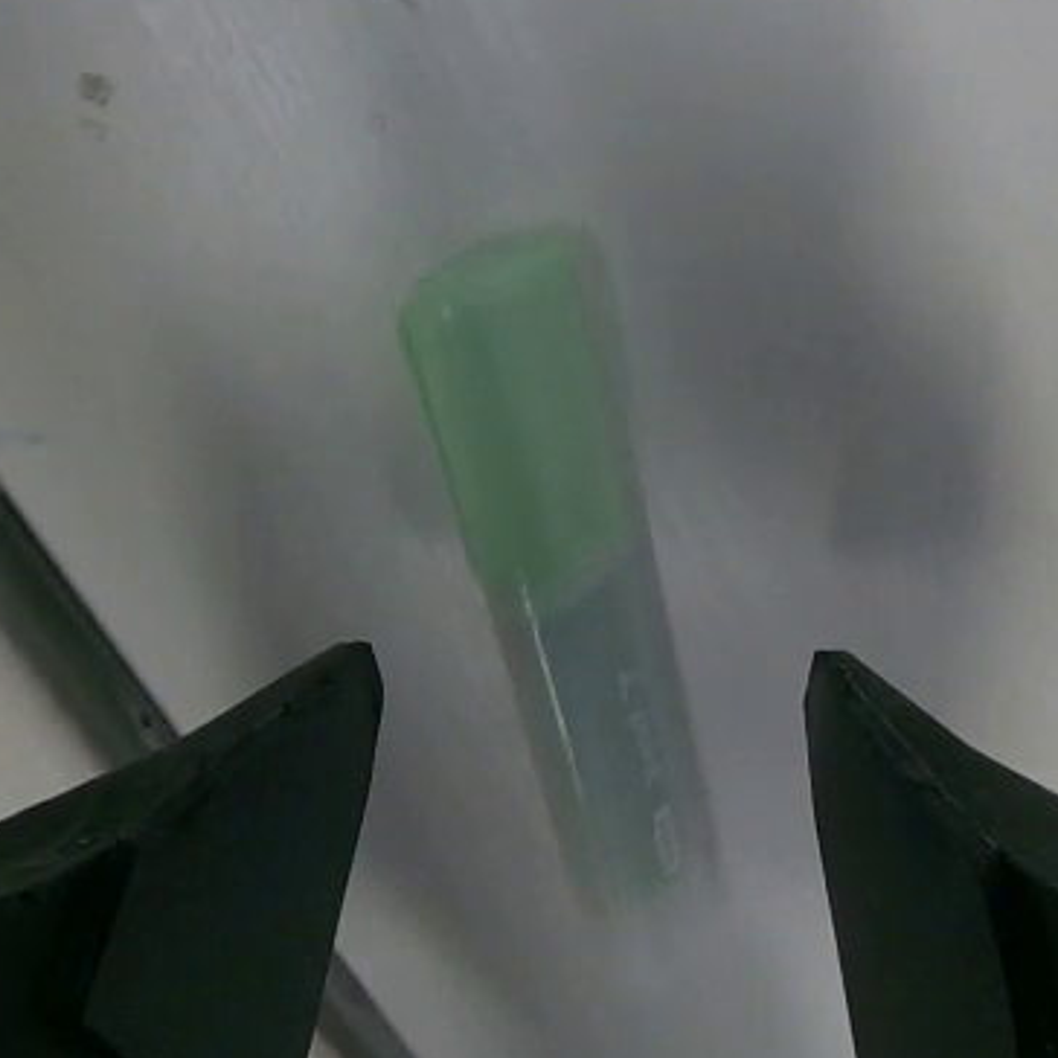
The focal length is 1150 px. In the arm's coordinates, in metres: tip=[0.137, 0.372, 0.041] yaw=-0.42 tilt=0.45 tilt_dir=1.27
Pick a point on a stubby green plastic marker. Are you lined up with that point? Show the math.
Stubby green plastic marker: pixel (544, 539)
Spot straight below the gripper: (600, 597)
Gap right in the image ~ -0.008 m
Gap up in the image ~ 0.010 m
Image right, in the arm's axes = (cos(yaw), sin(yaw)) = (cos(-0.42), sin(-0.42)) = (0.913, -0.408)
Image up, in the arm's axes = (-sin(yaw), cos(yaw)) = (0.408, 0.913)
Move = gap right * image right + gap up * image up = -0.008 * (0.913, -0.408) + 0.010 * (0.408, 0.913) = (-0.003, 0.012) m
New position = tip + move = (0.137, 0.372) + (-0.003, 0.012) = (0.134, 0.384) m
Length of the move = sqrt((-0.003)**2 + 0.012**2) = 0.012 m
Lined up (within 0.02 m)? 0.012 < 0.02, so yes
